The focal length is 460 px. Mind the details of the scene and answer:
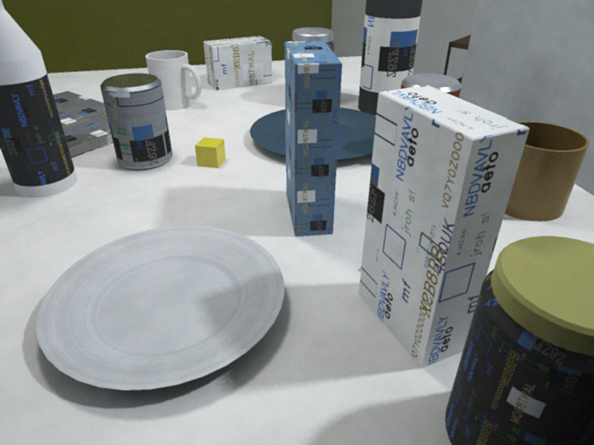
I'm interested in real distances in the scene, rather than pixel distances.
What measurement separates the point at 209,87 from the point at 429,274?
740 mm

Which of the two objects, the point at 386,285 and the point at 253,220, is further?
the point at 253,220

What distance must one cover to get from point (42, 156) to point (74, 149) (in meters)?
0.120

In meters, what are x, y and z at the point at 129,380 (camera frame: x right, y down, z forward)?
(-0.113, 0.107, 0.310)

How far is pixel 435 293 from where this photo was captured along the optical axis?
0.986ft

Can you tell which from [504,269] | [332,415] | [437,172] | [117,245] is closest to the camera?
[504,269]

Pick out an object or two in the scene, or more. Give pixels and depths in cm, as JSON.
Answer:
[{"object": "mug", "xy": [174, 78], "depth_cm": 78.1}, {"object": "can", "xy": [137, 120], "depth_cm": 57.0}, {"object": "box", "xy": [312, 134], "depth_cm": 42.0}, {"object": "plate", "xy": [160, 307], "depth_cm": 38.5}]

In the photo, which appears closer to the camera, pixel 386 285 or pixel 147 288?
pixel 386 285

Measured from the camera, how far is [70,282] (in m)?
0.395

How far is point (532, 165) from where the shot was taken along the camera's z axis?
477mm

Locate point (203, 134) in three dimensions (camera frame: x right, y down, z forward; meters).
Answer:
(-0.146, -0.137, 0.715)

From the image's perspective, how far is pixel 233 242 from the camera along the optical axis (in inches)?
17.57

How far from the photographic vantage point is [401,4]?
0.690 m

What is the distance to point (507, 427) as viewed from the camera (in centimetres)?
23.4

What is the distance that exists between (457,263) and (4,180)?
564mm

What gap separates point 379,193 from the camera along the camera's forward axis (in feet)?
1.104

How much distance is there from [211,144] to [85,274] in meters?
0.261

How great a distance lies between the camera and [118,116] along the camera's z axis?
56.7 cm
